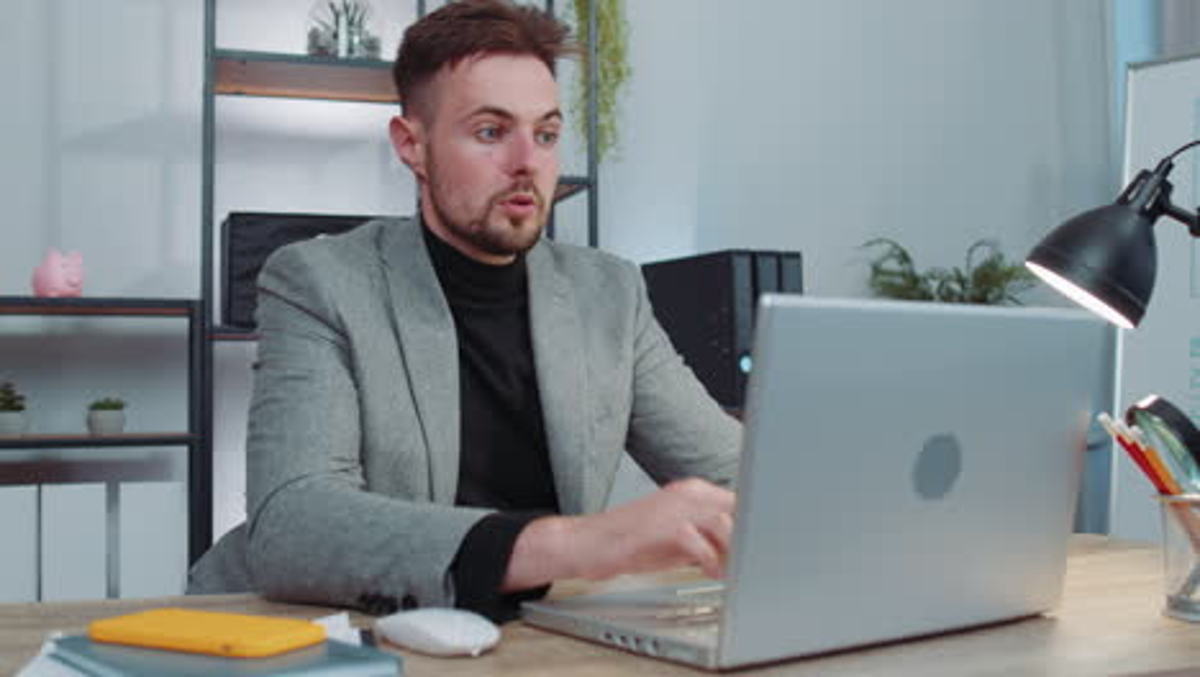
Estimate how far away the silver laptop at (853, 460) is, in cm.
84.6
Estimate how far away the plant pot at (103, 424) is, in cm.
281.4
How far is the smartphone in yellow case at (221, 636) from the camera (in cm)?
76.3
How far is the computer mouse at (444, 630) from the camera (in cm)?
86.1
